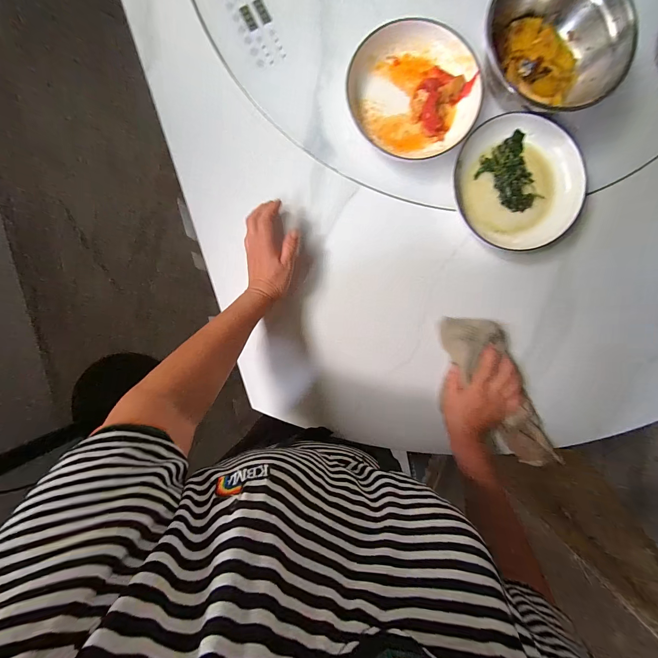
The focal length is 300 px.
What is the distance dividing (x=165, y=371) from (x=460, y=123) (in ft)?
1.795

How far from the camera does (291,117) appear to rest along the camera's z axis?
1.589ft

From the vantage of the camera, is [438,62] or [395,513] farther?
[438,62]

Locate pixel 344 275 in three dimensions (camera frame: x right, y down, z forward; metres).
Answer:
(0.025, -0.088, 0.493)

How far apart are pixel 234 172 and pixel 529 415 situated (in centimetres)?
60.6

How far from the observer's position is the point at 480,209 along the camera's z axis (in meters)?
0.482

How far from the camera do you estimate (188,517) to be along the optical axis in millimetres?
191

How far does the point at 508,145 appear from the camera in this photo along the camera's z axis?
18.77 inches

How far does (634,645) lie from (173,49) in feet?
3.789

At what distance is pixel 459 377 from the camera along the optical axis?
457 millimetres

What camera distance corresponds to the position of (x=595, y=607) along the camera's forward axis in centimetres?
48.4

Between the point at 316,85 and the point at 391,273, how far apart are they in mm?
328

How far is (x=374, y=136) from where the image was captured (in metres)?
0.474

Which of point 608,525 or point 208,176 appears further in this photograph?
point 608,525

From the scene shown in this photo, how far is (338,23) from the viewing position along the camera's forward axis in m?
0.476

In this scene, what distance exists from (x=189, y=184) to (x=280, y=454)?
43.2 cm

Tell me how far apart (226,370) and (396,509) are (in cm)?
24.2

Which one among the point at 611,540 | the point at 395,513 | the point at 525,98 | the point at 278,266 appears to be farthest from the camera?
the point at 611,540

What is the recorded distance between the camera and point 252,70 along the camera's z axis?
1.579 feet

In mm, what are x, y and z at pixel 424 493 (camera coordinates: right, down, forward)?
(84, 145, 263)

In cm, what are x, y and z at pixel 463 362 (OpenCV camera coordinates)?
(20.3, 5.1, 45.3)

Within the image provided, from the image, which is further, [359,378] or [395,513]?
[359,378]

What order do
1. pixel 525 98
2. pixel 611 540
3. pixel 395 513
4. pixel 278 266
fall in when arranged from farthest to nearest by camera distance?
pixel 611 540, pixel 525 98, pixel 278 266, pixel 395 513
